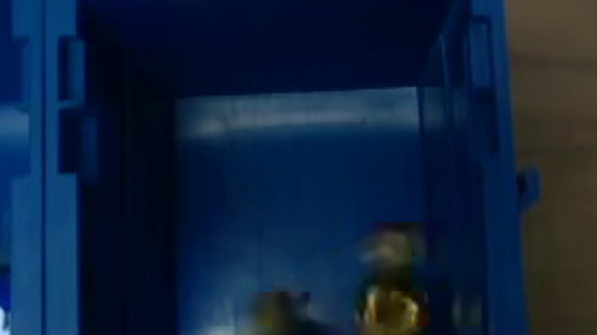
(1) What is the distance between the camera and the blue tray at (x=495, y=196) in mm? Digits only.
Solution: 145
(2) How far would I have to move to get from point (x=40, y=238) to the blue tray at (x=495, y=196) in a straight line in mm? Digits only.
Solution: 96
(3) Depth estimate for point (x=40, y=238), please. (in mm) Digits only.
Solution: 153
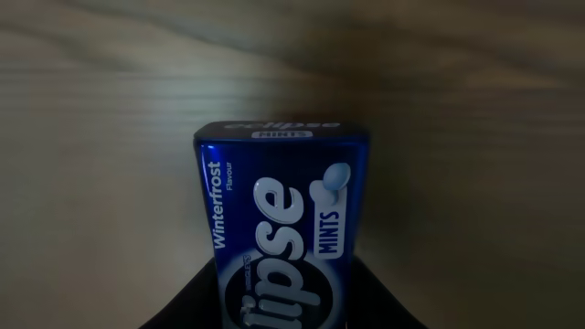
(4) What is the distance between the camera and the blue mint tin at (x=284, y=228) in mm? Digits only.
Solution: 65
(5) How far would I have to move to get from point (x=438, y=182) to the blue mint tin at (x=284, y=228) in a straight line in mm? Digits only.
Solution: 100
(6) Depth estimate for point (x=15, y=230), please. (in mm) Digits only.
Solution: 145
